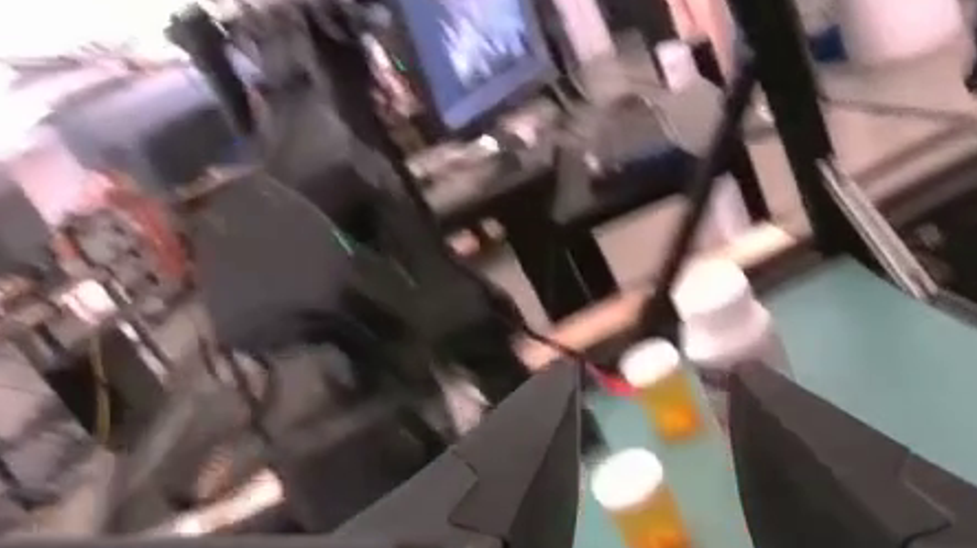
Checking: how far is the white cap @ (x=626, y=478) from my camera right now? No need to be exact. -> approx. 450 millimetres
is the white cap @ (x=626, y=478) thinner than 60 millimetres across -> yes
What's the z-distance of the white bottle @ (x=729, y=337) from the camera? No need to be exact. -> approx. 468 millimetres
